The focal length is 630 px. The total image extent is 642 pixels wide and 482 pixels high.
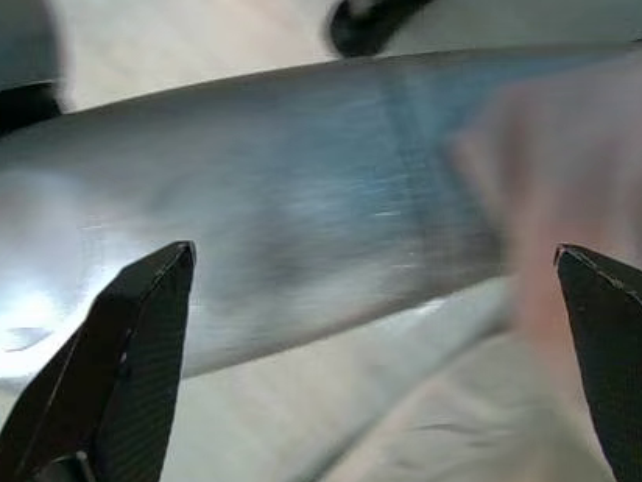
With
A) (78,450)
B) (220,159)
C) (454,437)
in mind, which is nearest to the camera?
(78,450)

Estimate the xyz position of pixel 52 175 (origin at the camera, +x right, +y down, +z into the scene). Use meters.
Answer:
(-0.074, -0.018, 0.173)

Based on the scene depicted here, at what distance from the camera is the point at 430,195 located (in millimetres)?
171

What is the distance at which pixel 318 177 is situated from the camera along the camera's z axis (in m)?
0.17

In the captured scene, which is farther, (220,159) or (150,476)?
(220,159)

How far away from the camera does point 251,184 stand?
0.556 ft

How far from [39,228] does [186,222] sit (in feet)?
0.13

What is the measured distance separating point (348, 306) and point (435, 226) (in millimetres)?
33

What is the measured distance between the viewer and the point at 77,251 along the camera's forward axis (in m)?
0.17

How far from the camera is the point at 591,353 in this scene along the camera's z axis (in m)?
0.10

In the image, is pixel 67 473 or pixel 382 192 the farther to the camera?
pixel 382 192

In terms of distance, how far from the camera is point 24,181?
0.568 feet

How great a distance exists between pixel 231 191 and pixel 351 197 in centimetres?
3.2

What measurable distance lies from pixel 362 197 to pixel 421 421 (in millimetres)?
449

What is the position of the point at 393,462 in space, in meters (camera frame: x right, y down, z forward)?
(0.066, 0.199, 0.591)

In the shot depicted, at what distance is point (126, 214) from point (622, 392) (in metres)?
0.13

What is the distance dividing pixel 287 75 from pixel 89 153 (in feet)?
0.20

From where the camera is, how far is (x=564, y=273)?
111 mm

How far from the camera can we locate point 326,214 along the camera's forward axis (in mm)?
171

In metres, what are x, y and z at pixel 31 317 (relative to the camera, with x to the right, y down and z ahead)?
(-0.078, 0.020, 0.173)

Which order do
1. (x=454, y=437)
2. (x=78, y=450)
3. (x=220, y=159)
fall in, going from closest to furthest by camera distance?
(x=78, y=450), (x=220, y=159), (x=454, y=437)

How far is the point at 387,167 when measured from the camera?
0.562 feet
